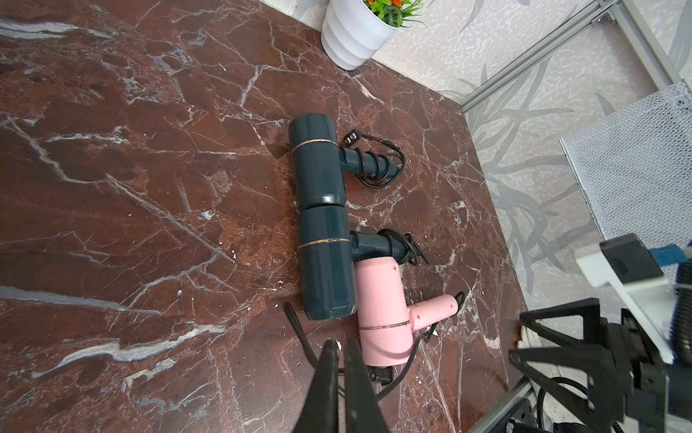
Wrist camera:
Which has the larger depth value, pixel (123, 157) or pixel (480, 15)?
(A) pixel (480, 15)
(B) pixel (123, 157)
A
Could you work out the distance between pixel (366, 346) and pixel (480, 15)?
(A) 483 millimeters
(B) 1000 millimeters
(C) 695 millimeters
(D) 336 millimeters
C
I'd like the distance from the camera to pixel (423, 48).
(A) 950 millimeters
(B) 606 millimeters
B
